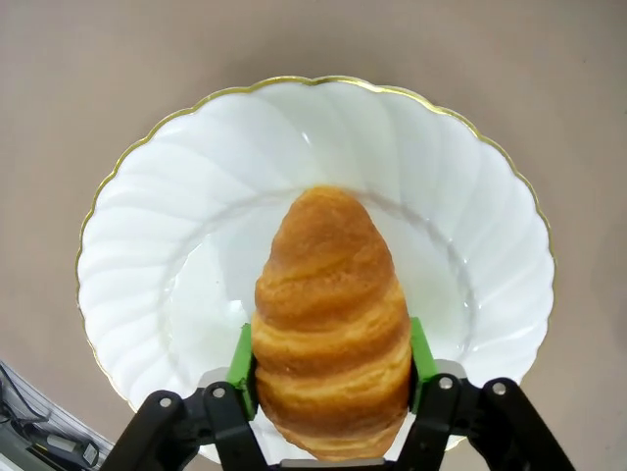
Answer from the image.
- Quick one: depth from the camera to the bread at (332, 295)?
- 10.2cm
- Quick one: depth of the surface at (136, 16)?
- 10.2cm
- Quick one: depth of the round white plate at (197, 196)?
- 12.1cm
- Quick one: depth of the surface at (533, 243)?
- 12.3cm
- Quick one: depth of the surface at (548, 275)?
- 12.7cm
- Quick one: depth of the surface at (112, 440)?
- 21.3cm
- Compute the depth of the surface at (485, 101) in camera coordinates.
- 11.4cm
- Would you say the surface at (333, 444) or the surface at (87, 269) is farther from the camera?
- the surface at (87, 269)
